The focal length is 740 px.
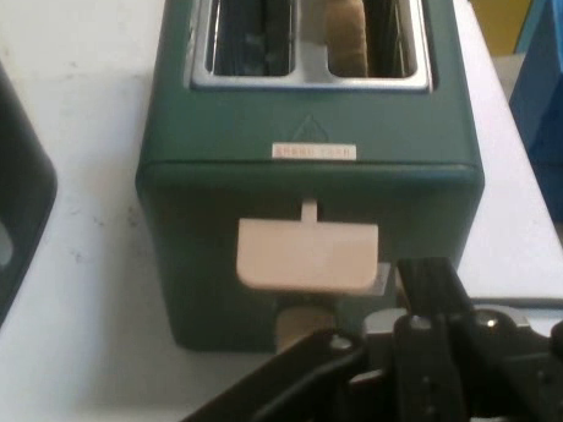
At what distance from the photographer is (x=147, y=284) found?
40.9cm

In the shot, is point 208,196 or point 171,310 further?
point 171,310

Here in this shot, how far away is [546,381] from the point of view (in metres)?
0.116

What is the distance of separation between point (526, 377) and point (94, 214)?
351mm

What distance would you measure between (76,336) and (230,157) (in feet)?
0.581

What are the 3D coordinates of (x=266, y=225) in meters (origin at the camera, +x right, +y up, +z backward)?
(-0.005, -0.005, -0.264)

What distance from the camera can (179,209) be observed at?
274 mm

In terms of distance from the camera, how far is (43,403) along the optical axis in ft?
1.220

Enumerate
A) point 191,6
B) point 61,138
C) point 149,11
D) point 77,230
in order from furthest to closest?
point 149,11 → point 61,138 → point 77,230 → point 191,6

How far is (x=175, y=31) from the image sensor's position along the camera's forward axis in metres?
0.300

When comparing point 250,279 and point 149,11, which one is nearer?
point 250,279

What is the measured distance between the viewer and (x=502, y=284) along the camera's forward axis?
0.412 m

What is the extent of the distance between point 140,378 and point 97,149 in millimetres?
154

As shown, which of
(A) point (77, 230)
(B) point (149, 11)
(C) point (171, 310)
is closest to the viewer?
(C) point (171, 310)

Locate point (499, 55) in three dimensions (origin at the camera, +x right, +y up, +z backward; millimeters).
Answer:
(369, 263, -1239)

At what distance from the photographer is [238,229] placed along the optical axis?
284mm

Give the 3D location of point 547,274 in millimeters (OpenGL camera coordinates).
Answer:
(149, -36, -416)

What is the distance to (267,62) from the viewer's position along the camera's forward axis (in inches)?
15.98

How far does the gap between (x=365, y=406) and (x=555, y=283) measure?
30.8 centimetres

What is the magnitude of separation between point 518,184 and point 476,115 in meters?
0.058

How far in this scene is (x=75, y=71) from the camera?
49.9 centimetres

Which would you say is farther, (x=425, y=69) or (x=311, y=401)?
(x=425, y=69)

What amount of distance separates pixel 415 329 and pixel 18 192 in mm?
305
